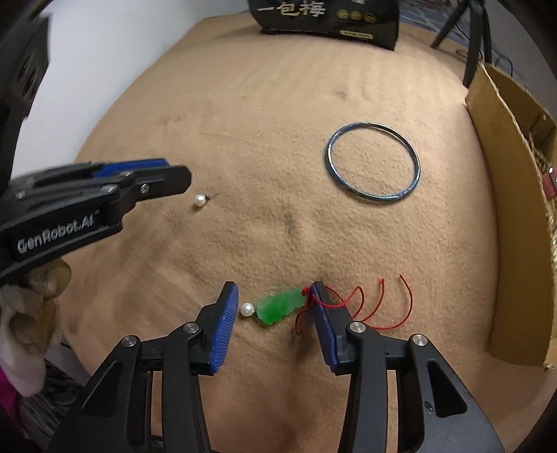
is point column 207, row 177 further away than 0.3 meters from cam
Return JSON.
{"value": false}
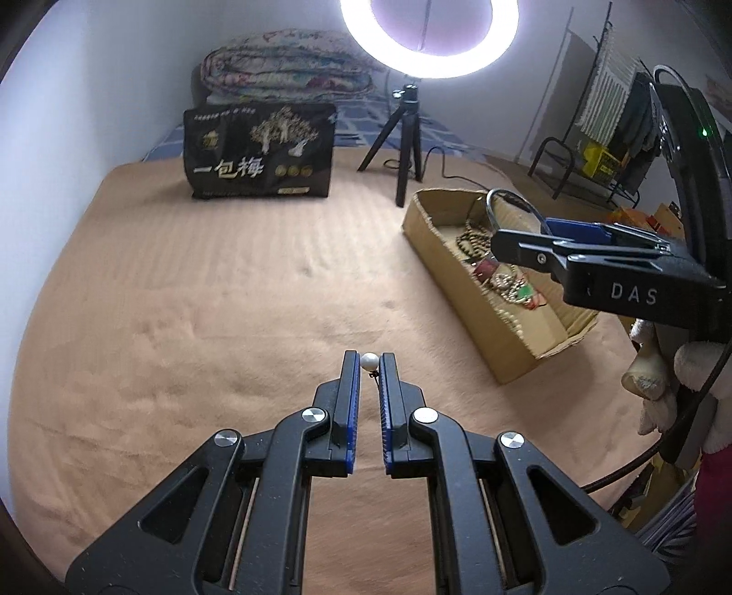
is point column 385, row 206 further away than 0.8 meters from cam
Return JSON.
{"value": false}
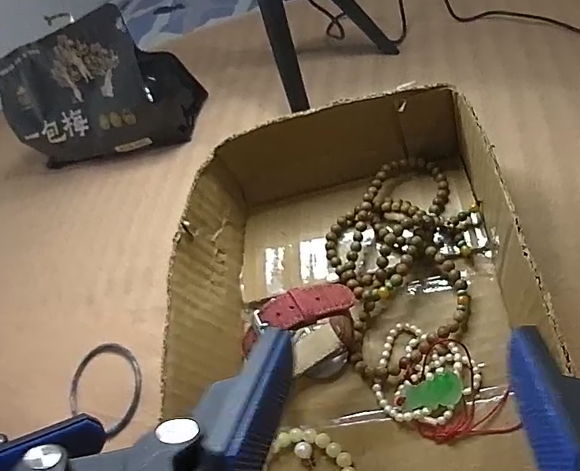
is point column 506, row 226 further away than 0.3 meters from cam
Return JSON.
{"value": false}
